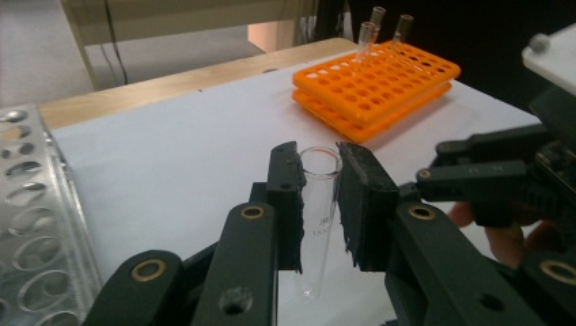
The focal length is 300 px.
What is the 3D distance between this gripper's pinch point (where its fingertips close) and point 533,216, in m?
0.129

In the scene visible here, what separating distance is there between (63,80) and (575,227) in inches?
85.24

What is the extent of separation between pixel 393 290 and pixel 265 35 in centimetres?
213.6

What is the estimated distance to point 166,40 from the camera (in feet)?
7.162

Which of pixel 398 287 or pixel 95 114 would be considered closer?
pixel 398 287

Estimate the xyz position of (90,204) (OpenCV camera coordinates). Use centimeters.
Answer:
(-17.6, 3.7, 26.1)

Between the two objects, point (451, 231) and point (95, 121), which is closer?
point (451, 231)

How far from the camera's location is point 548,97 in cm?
11.3

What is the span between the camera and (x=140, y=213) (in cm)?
25.9

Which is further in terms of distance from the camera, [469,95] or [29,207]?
[469,95]

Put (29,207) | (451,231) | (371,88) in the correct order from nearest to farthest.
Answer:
(451,231)
(29,207)
(371,88)

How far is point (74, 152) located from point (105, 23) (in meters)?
1.227

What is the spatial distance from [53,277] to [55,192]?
0.198ft

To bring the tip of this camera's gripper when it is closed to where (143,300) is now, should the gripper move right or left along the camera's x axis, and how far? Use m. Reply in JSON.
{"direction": "left", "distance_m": 0.036}

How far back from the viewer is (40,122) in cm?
22.7

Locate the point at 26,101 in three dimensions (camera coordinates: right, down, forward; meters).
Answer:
(-1.351, -0.321, 1.514)

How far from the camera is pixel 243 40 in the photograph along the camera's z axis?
2315mm

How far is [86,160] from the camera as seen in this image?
0.300 metres

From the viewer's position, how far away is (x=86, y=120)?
0.379 meters

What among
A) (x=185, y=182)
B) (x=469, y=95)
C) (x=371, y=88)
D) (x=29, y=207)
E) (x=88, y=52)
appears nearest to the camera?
(x=29, y=207)

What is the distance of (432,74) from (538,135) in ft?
0.968

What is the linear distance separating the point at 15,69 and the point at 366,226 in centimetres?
238.3

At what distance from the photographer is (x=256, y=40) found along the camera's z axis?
218.4 cm

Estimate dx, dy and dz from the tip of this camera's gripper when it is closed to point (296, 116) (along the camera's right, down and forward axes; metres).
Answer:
(0.002, -0.064, 0.280)

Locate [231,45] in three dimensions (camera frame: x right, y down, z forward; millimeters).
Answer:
(-423, -888, 2220)

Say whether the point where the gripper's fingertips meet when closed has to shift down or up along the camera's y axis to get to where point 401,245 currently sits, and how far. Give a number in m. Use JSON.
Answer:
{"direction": "down", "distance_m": 0.018}

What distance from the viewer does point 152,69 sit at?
1.834 m
